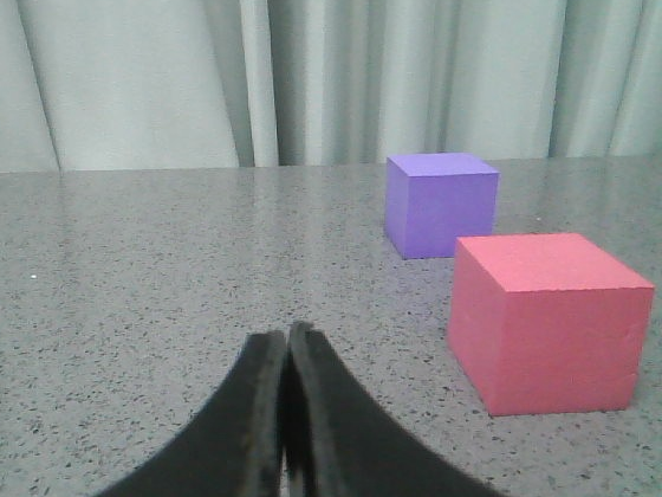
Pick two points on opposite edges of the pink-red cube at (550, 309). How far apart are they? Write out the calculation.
Actual span: about 8.0 cm
Edges: (548, 235), (553, 412)
Apparent span = sqrt((553 - 548)^2 + (412 - 235)^2) = 177 px
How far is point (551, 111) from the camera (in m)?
0.656
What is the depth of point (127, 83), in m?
0.614
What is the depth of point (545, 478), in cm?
21.3
